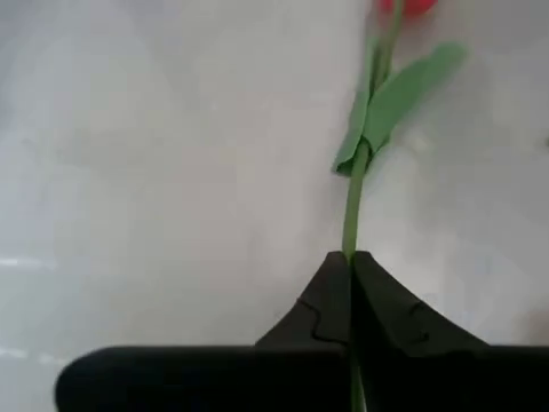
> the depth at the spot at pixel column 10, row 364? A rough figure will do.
14 centimetres
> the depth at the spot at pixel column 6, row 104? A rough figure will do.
18 centimetres
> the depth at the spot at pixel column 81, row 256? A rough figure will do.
15 centimetres
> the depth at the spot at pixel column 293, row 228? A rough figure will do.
14 centimetres
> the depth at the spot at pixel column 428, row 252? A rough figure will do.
13 centimetres
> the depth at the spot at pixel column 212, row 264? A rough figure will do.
14 centimetres
